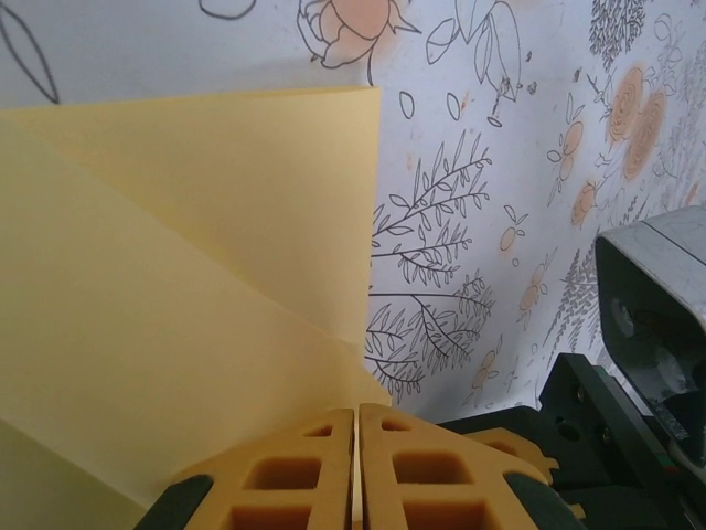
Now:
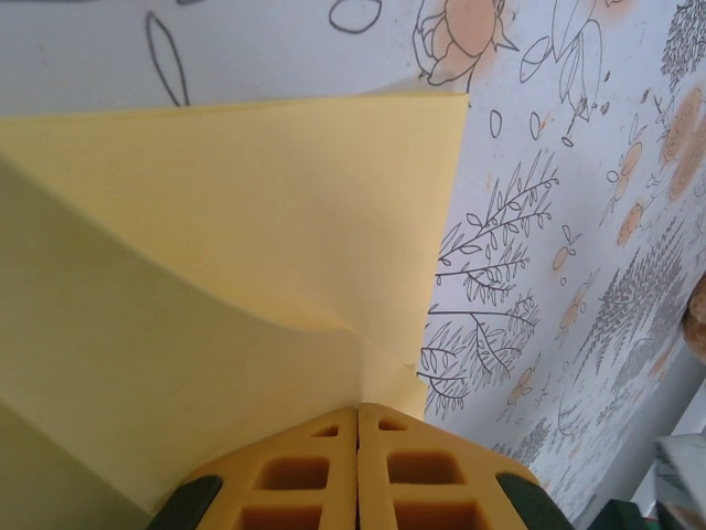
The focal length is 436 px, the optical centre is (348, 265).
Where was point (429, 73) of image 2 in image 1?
[322, 56]
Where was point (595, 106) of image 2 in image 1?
[520, 86]
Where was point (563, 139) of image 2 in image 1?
[489, 119]
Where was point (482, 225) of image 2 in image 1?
[410, 206]
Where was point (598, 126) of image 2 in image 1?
[527, 106]
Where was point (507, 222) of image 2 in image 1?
[439, 203]
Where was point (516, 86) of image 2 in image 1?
[425, 68]
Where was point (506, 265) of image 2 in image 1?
[445, 246]
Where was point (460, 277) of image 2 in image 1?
[393, 259]
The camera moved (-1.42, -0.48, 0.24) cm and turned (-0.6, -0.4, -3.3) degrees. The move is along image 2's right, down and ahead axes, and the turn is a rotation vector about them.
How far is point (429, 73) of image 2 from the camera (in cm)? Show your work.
Match in image 1: (322, 56)
Lens distortion: small
Corrected for the turn = (322, 56) rotated by (0.6, 0.4, 3.3) degrees = (337, 49)
Parallax in x = 337 - 429 = -92 px
Pixels from centre = 337 - 348 = -11 px
Depth = (focal length * move right - pixels from centre * move ahead) / parallax = (436 * (-1.42) - (-11) * 0.24) / (-92) = (-619.12 - (-2.64)) / (-92) = -616.48 / (-92) = 6.7 cm
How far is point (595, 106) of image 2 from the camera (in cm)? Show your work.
Match in image 1: (520, 86)
Lens distortion: small
Corrected for the turn = (520, 86) rotated by (0.6, 0.4, 3.3) degrees = (535, 91)
Parallax in x = 535 - 595 = -60 px
Pixels from centre = 535 - 348 = 187 px
Depth = (focal length * move right - pixels from centre * move ahead) / parallax = (436 * (-1.42) - 187 * 0.24) / (-60) = (-619.12 - 44.88) / (-60) = -664 / (-60) = 11.1 cm
